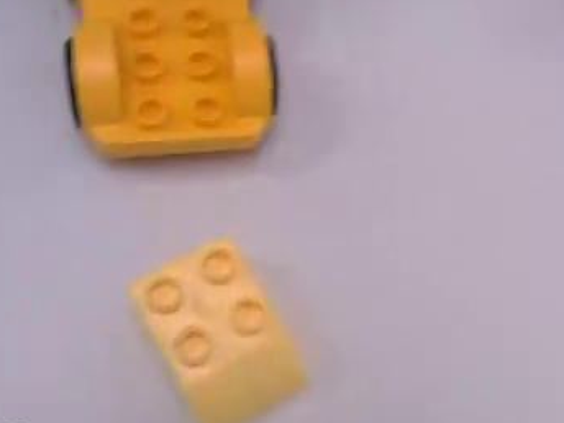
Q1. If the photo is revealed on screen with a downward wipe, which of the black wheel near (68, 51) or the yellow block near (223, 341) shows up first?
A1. The black wheel

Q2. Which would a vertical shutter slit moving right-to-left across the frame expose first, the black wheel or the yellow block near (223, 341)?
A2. The yellow block

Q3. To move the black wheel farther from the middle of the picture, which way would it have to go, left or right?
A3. Left

